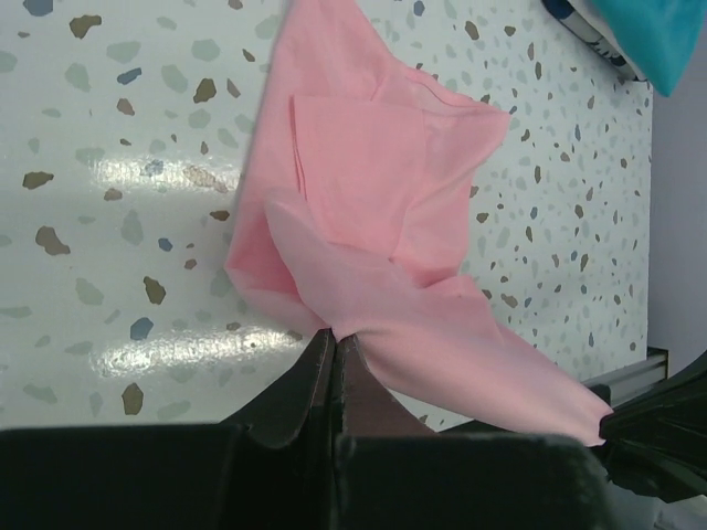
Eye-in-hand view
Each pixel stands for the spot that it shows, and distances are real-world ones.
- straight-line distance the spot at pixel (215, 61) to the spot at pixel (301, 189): 4.1 inches
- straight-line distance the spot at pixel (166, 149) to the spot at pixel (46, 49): 3.1 inches
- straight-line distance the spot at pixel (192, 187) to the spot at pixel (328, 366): 8.8 inches
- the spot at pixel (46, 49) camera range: 9.6 inches
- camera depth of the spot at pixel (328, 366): 4.3 inches
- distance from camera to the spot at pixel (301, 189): 12.8 inches
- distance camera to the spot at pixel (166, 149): 11.0 inches
